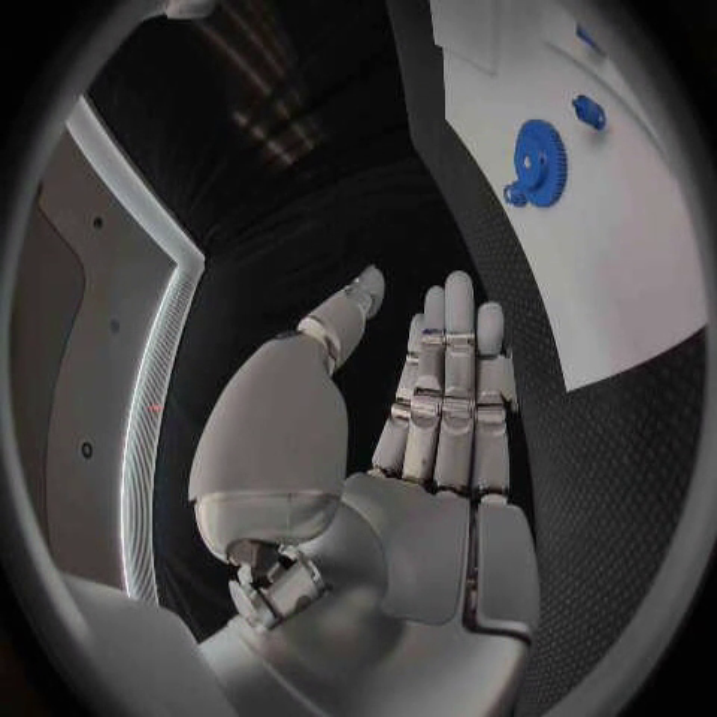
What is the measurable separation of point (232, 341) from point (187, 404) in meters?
0.622

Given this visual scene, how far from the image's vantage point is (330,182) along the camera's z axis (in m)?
1.088

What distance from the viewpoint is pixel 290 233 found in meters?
1.093

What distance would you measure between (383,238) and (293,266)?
487mm

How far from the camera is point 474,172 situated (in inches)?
8.60

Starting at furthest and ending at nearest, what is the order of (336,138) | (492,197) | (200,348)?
(200,348), (336,138), (492,197)

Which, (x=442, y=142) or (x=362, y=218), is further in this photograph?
(x=362, y=218)

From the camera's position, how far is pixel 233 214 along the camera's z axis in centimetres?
117.6

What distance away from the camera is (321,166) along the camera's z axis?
40.55 inches

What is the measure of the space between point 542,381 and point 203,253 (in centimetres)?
206.0

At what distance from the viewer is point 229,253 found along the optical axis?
1.302m

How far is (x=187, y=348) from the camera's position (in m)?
1.272

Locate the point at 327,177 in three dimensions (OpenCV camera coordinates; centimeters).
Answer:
(-21.3, -91.9, 108.4)

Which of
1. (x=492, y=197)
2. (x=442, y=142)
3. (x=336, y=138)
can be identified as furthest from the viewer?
(x=336, y=138)

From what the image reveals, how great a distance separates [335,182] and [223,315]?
990 millimetres

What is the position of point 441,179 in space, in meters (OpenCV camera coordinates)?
(0.170, -0.306, 0.353)

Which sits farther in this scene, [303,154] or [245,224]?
[245,224]

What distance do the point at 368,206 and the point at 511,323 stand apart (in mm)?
947

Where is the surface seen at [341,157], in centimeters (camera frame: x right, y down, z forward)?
(-12.2, -96.4, 99.2)

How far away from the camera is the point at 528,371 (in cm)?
20.7

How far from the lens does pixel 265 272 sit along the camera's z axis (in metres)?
1.092

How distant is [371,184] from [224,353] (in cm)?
115.2

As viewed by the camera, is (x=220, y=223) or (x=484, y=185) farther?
(x=220, y=223)
